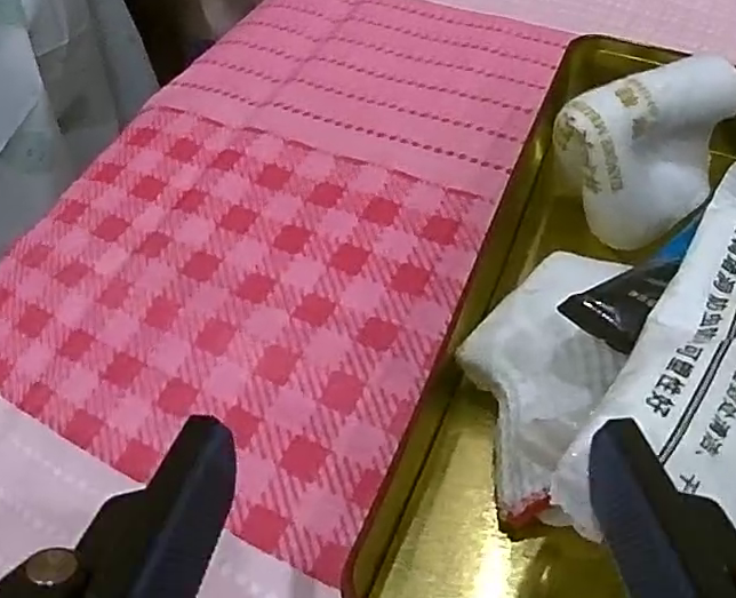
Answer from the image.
* **measured depth of the spot at (x=577, y=485):** 0.130 meters
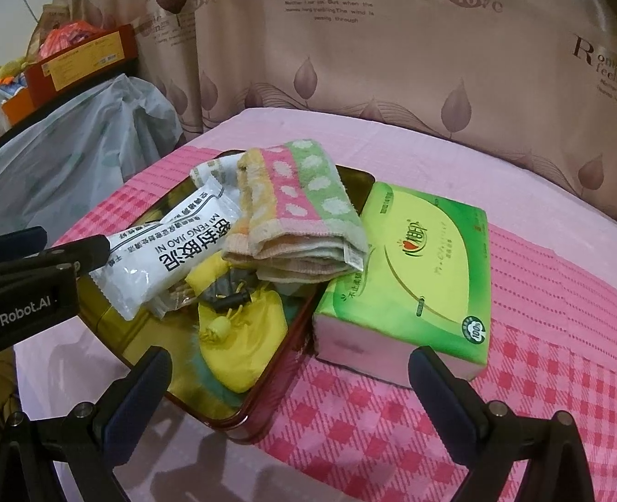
* **measured depth of the spot at (x=237, y=243):** 0.134 meters
